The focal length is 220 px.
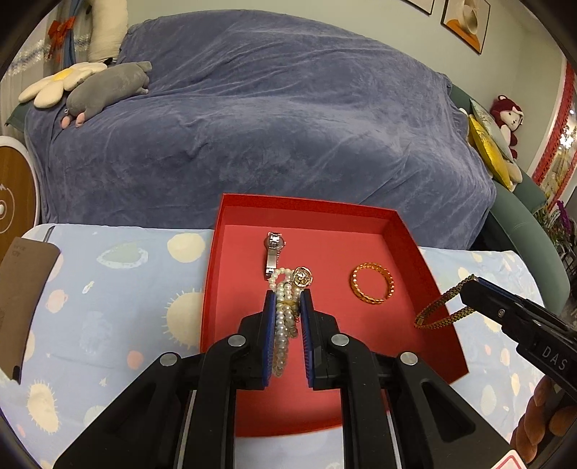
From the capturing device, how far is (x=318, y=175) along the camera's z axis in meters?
0.656

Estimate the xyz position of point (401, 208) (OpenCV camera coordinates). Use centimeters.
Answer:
(41.7, -12.6, 75.1)

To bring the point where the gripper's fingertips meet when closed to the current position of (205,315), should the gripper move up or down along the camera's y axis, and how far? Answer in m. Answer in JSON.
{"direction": "down", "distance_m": 0.020}

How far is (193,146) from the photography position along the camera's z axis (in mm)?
564

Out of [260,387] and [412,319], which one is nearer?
[260,387]

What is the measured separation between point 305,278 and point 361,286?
5.72 inches

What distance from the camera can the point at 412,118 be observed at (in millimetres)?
885

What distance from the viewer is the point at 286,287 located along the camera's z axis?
12.8 centimetres

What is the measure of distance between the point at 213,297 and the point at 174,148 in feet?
1.826

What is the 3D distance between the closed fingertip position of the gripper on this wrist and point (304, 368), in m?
0.095

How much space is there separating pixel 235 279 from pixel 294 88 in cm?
88.7

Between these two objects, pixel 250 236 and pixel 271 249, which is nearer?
pixel 271 249

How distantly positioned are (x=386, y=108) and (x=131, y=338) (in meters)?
1.203

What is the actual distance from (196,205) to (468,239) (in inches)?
47.92

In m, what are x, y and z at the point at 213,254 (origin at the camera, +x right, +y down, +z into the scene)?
(-0.070, 0.011, 0.199)

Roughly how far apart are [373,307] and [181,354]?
0.207 metres

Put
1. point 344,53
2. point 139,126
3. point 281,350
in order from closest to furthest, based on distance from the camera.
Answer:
point 281,350 < point 139,126 < point 344,53

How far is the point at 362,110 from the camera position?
842 millimetres

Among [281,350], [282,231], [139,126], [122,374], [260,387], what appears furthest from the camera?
[139,126]

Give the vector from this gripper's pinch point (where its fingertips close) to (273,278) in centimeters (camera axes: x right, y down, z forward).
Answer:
(-1.0, -1.3, 0.4)

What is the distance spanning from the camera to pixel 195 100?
0.655 m

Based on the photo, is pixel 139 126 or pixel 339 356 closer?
pixel 339 356

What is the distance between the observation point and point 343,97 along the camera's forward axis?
824mm

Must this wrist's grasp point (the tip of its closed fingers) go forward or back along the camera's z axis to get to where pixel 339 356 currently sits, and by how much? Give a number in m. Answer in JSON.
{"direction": "back", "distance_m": 0.058}

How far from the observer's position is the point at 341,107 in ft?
2.665

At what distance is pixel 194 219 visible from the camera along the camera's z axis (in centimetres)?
69.6

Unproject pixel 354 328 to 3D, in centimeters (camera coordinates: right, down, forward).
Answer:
(6.8, 9.0, 21.6)
